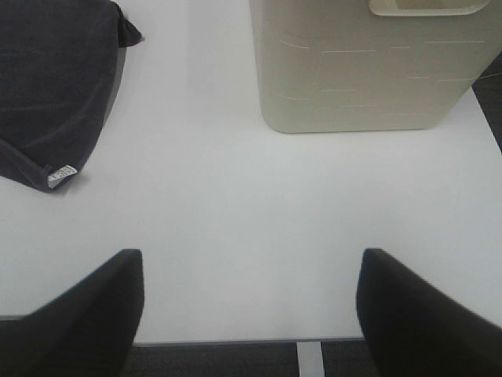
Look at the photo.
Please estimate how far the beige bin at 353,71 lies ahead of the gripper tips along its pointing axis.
26.7 cm
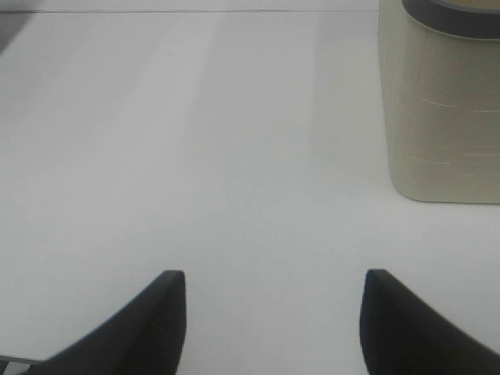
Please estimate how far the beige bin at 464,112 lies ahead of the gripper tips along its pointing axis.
22.3 cm
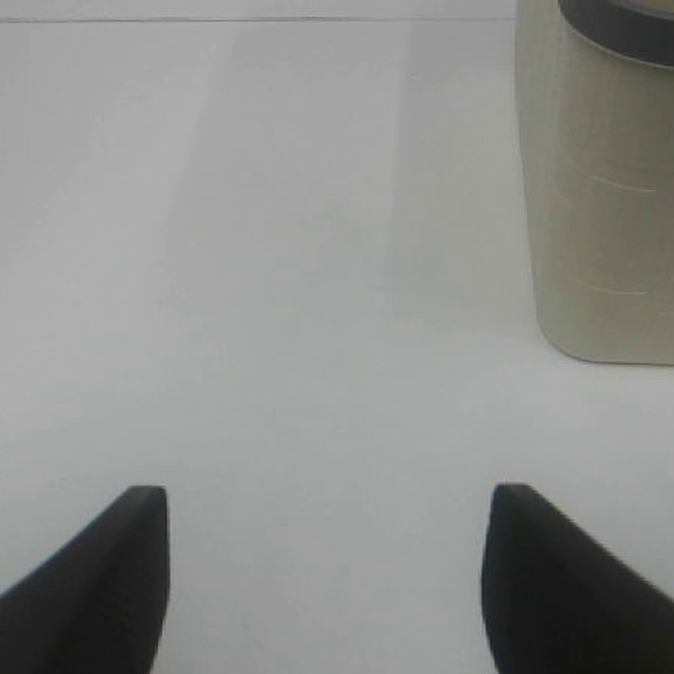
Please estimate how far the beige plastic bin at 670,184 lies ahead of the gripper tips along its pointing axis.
21.9 cm
